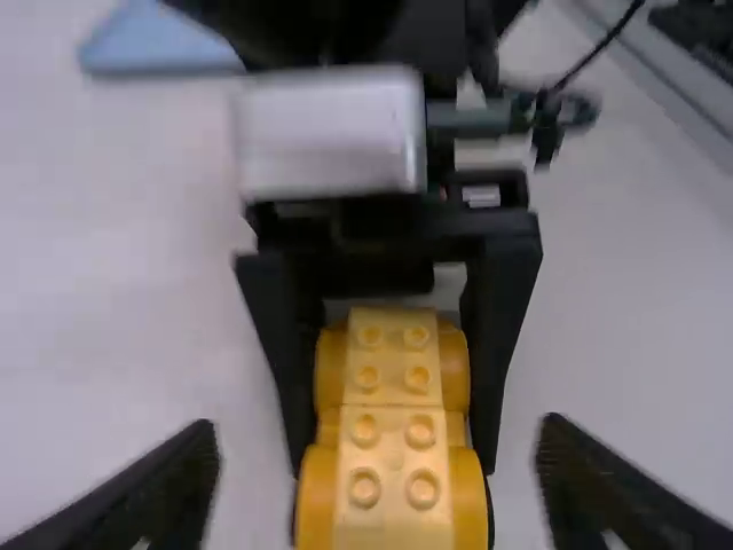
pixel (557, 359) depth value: 199 millimeters.
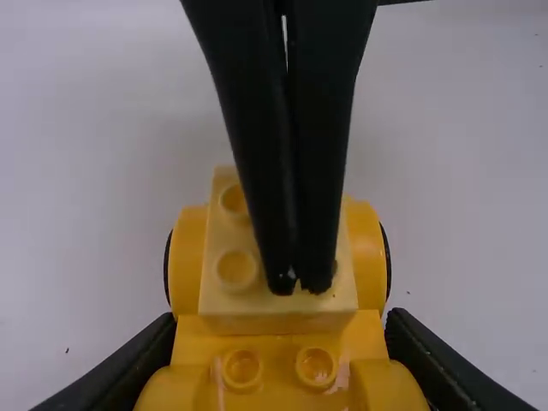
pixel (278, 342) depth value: 74 millimeters.
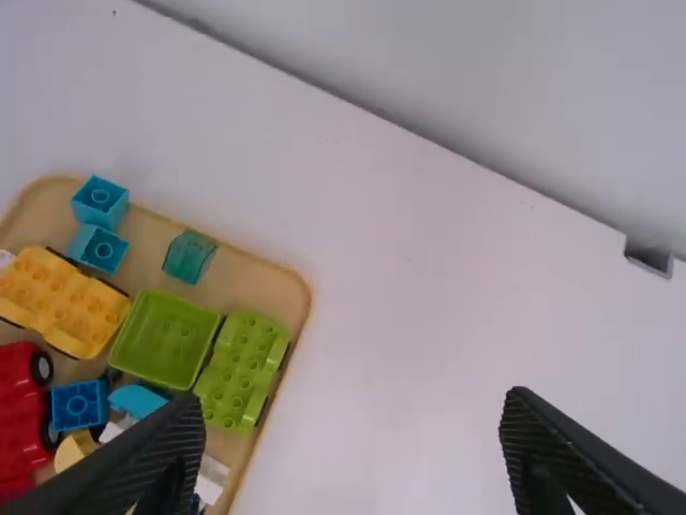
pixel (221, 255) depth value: 388 millimeters.
